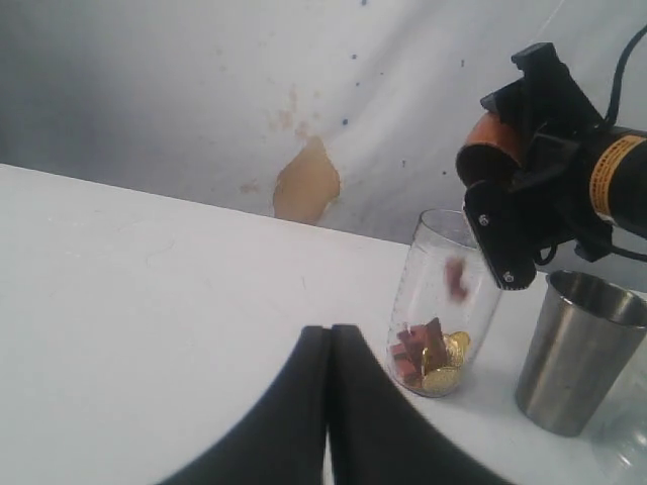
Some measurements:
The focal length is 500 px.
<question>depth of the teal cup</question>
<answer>not in the image</answer>
<question>The steel tumbler is less than 60 centimeters from camera, true?</question>
<answer>yes</answer>
